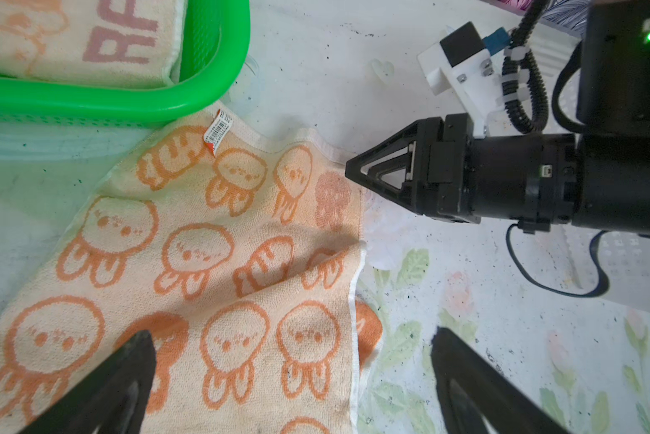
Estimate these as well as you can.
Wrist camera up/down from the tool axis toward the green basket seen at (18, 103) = up
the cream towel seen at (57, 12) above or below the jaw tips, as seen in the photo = above
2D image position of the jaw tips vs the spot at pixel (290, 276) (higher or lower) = lower
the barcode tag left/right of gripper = left
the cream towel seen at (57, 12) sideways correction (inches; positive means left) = 6.5
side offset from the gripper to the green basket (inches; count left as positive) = 4.9
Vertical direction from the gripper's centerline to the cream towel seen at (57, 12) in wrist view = up
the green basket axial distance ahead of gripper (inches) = 2.8
